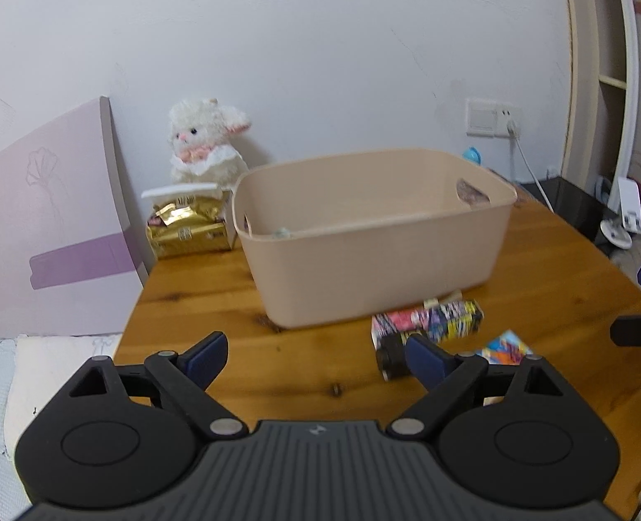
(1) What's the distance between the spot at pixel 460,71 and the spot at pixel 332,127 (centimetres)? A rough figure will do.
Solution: 34 cm
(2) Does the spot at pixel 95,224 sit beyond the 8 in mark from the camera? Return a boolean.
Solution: true
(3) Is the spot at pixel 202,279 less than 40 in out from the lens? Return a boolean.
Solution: true
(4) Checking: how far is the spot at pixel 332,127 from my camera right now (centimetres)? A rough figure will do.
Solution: 61 cm
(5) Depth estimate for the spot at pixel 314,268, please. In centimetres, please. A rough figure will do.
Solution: 26 cm
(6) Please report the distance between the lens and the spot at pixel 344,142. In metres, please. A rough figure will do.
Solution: 0.63 m
